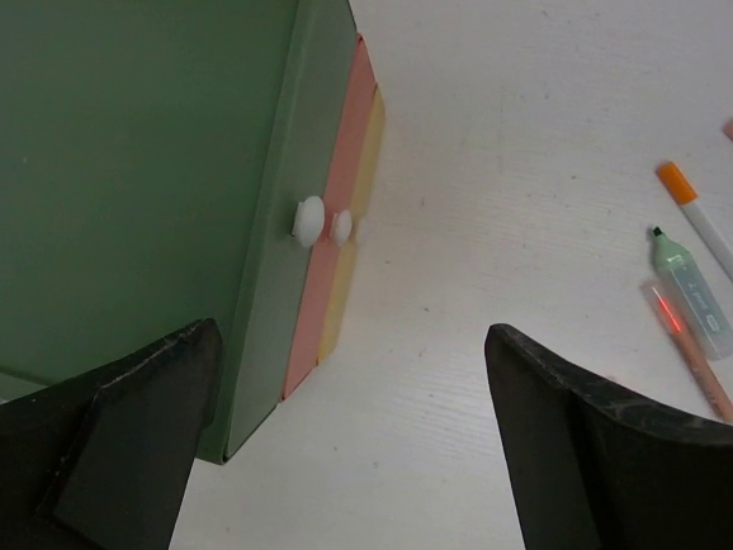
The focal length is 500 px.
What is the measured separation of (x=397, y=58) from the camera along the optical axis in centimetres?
37.8

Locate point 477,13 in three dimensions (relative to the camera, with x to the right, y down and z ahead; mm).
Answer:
(82, -195, 368)

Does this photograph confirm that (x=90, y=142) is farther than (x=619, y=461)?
Yes

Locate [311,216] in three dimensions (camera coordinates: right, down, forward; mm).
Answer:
(-22, -24, 200)

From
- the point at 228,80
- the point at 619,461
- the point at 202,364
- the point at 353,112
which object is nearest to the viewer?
the point at 619,461

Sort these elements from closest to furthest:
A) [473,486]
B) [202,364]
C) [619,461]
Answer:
[619,461] → [202,364] → [473,486]

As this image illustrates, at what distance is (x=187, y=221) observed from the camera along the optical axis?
180 millimetres

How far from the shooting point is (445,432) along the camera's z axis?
388 millimetres

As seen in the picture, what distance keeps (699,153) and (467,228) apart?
0.565 ft

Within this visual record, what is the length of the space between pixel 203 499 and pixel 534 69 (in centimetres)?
43.5

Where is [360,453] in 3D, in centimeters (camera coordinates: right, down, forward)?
(-0.5, 14.3, 39.8)

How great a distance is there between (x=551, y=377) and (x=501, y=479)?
1.067ft

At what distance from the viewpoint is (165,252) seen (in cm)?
18.2

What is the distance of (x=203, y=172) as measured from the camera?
0.584ft

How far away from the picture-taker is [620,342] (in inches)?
14.44

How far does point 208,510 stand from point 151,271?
1.032 feet

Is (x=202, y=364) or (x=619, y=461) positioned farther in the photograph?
(x=202, y=364)

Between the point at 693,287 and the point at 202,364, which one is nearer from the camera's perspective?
the point at 202,364

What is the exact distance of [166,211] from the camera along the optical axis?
181 mm

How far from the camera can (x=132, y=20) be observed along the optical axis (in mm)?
177

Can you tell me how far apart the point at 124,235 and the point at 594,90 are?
0.333 meters

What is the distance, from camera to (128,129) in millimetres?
181
